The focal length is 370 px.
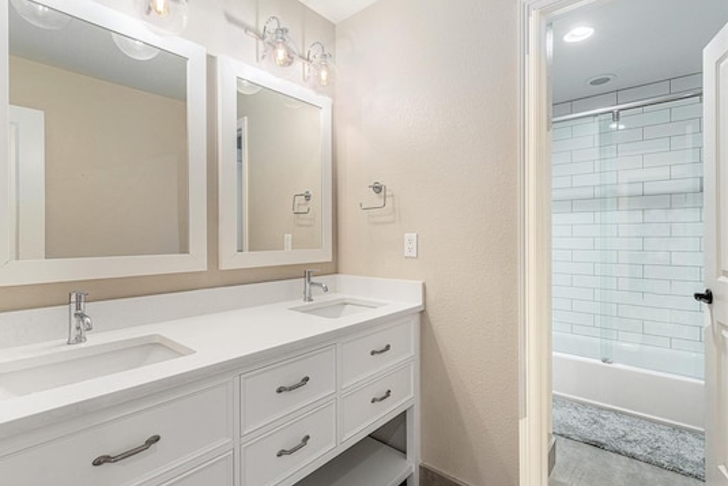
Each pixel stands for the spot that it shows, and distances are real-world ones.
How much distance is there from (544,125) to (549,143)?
0.27 feet

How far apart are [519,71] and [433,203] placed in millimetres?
628

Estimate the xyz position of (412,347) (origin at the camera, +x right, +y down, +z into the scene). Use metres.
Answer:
(0.23, 0.49, 1.75)

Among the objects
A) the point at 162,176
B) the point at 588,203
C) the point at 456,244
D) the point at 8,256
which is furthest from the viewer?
the point at 588,203

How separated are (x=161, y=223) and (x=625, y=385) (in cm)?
287

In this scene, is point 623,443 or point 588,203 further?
point 588,203

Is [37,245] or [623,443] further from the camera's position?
[623,443]

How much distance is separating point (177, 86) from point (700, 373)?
3.64m

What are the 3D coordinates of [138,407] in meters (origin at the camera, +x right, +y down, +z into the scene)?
(-0.52, 0.38, 0.84)

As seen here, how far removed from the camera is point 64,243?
3.85 feet

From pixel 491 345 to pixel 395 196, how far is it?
2.68 ft

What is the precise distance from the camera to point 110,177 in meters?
1.28

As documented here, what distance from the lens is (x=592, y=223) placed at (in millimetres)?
3115

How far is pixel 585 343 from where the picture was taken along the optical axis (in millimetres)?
3068

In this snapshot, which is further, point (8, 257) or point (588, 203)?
point (588, 203)

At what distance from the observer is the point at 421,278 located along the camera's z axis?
1792 mm

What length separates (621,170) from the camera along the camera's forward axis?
2975 millimetres

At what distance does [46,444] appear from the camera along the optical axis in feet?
2.35

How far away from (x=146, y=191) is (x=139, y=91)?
0.37 m

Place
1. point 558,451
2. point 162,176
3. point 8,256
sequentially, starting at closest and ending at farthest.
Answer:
point 8,256 → point 162,176 → point 558,451

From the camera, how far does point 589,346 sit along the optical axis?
10.0 feet

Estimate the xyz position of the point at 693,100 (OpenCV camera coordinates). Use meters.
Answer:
(2.31, -1.01, 2.67)

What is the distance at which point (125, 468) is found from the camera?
0.83 m
